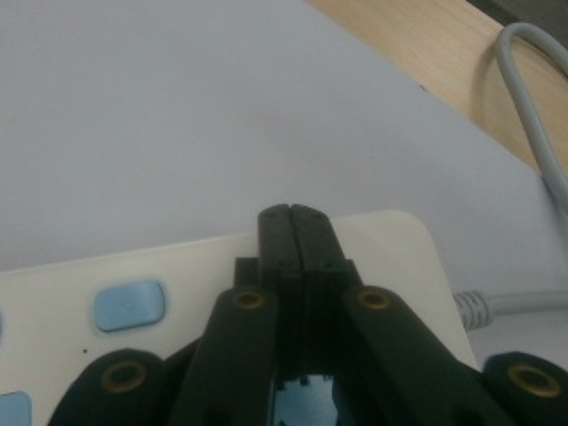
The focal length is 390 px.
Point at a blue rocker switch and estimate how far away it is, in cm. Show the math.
Position in the image: (128, 304)
Edge pixels: (94, 312), (164, 298)
Size in pixels = √((164 - 94)² + (312 - 298)²) = 71 px
Physical size ≈ 1.8 cm
Depth = focal length × physical size / size in pixels = 390 × 1.8 / 71 = 9.9 cm
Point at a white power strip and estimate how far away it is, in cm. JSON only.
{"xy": [52, 341], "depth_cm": 9.9}
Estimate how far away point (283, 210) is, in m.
0.108
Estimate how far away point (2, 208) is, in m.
0.141
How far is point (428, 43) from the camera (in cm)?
21.8
